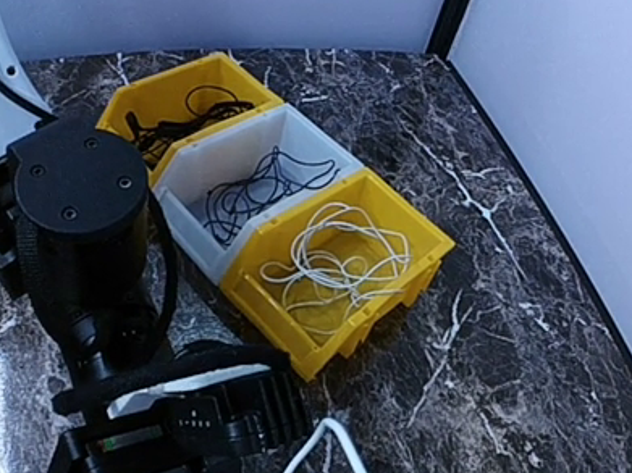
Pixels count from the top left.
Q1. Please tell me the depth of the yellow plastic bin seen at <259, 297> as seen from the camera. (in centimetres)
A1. The yellow plastic bin seen at <259, 297> sits about 45.8 centimetres away.

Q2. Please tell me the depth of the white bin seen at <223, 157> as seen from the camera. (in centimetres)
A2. The white bin seen at <223, 157> sits about 53.9 centimetres away.

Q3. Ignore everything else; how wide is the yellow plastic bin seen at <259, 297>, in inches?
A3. roughly 4.9 inches

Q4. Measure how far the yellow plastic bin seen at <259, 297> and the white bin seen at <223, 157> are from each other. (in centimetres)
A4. They're about 16.8 centimetres apart.

